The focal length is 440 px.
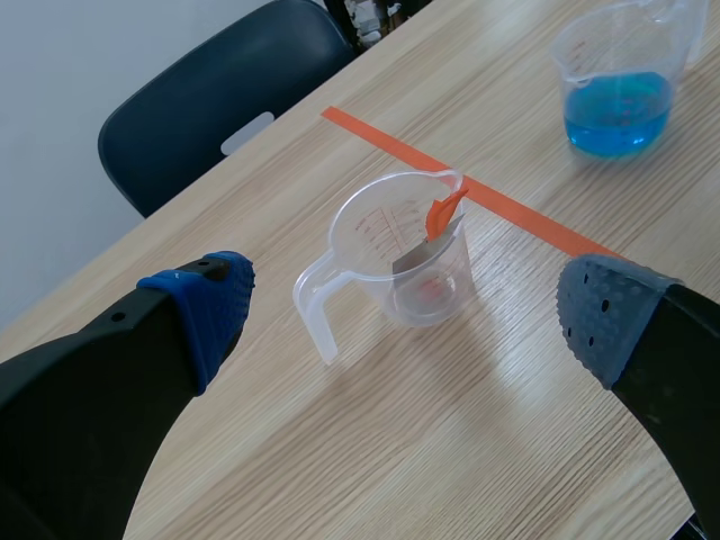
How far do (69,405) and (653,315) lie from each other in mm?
101

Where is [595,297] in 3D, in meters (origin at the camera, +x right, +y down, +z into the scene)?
(0.052, 0.004, 0.100)

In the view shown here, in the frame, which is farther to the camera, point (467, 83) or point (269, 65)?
point (269, 65)

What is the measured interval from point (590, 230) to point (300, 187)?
0.989 ft

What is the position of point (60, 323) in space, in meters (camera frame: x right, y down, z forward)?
(-0.357, 0.054, 0.515)

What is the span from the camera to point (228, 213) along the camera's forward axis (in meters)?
0.522

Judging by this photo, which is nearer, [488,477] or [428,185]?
[488,477]

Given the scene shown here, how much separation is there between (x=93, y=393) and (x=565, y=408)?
0.869ft

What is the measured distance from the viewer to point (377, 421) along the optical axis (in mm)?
306

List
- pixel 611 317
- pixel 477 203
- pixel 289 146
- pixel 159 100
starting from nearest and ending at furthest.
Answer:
pixel 611 317, pixel 477 203, pixel 289 146, pixel 159 100

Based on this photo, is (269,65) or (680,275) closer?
(680,275)

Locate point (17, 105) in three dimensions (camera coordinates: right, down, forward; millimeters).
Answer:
(-677, -338, 855)

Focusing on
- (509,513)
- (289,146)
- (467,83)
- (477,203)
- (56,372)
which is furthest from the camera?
(289,146)

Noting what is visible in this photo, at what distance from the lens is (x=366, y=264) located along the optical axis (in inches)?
13.09

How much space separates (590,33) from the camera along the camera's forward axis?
35.5cm

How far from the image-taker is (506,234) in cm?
36.0

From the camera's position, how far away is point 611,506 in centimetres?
23.2

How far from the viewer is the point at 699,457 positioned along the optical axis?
77 mm

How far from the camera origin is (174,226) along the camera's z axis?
1.800ft

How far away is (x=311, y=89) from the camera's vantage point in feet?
2.421

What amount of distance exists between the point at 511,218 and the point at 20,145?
96.0 cm

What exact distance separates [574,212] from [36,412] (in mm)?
364

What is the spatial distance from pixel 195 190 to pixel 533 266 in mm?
441
